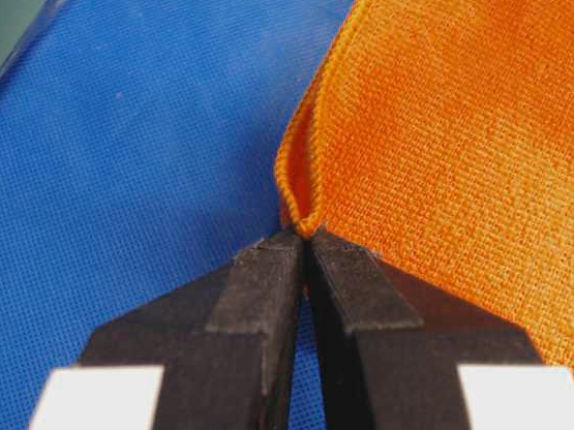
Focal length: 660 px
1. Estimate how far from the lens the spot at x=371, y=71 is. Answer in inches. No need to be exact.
The depth is 7 inches.
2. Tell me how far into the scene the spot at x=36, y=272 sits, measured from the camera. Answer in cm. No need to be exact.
18 centimeters from the camera.
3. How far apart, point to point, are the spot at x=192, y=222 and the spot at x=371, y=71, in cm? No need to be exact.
That's roughly 7 centimeters.
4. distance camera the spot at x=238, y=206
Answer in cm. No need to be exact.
Roughly 18 centimeters from the viewpoint.
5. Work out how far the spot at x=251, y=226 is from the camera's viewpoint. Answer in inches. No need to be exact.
About 7 inches.
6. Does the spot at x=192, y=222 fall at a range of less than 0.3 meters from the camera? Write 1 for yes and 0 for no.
1
